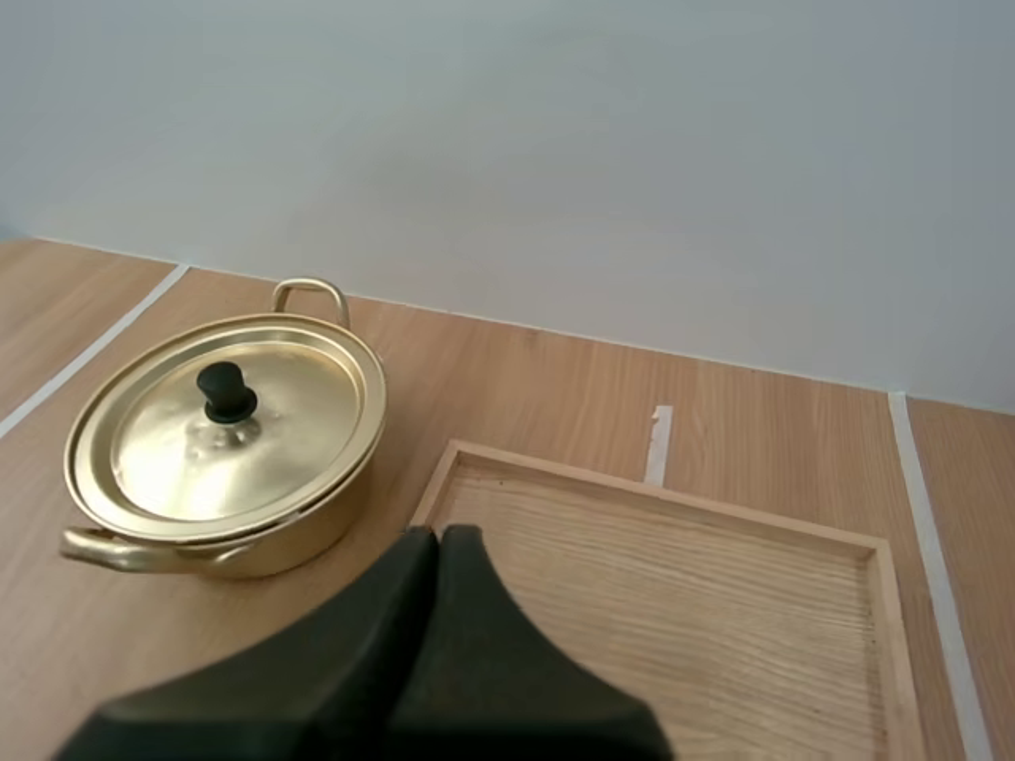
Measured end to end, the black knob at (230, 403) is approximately 3.4 cm.
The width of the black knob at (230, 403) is 2.2 cm.
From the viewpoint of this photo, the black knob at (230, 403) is 32.7 cm away.
